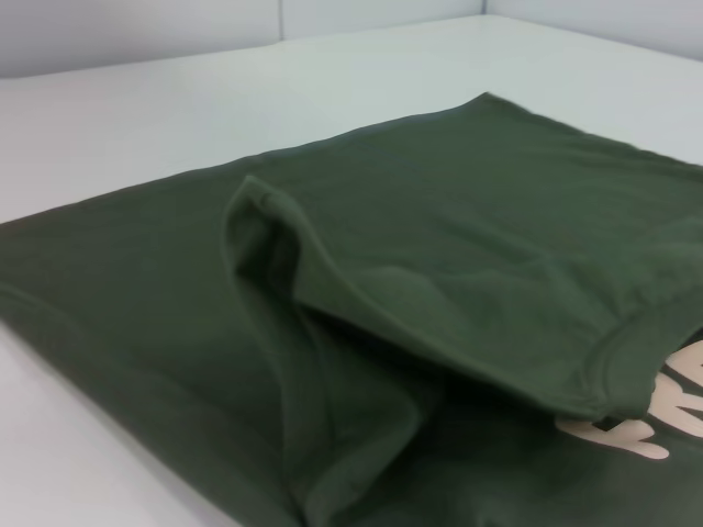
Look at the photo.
**Question:** What is the distance between the camera and the spot at [17, 80] in cm? Roughly is fine. Answer in JSON.
**Answer:** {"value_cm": 74}

**Question:** For this image, determine the depth of the spot at [168, 175]. Use cm. Roughly is fine. Answer in JSON.
**Answer:** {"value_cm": 52}

**Question:** The spot at [319, 201] vs the spot at [154, 118], which is nearer the lens? Answer in JSON.
**Answer:** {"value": "spot at [319, 201]"}

